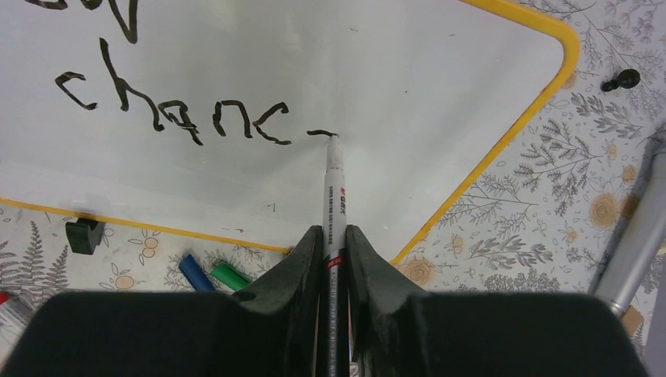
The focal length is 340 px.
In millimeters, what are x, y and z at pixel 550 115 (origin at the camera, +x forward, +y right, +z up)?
(359, 229, 82)

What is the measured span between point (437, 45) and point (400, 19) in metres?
0.02

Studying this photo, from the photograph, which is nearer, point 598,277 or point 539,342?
point 539,342

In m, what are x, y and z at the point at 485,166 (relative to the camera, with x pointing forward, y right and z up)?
(0.198, 0.088, 0.015)

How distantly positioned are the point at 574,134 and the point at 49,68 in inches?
17.61

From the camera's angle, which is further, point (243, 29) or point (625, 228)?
point (625, 228)

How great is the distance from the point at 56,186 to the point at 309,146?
167 millimetres

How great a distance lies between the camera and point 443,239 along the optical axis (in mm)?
335

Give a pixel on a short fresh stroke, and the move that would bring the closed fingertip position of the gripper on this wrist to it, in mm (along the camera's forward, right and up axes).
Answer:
[318, 132], offset (32, -9, 50)

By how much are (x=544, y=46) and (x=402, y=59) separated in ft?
0.20

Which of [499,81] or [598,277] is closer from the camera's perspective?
[499,81]

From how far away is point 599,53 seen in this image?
1.218 feet

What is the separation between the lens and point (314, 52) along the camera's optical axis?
0.484 feet

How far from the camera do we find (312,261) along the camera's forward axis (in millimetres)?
103

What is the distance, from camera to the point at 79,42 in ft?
0.47

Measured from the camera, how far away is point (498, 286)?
1.164 ft

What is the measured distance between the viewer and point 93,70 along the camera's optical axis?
0.15m

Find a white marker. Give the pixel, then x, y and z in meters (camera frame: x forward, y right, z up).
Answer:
(334, 184), at (0.152, -0.001, 0.003)

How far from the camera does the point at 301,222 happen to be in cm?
24.6
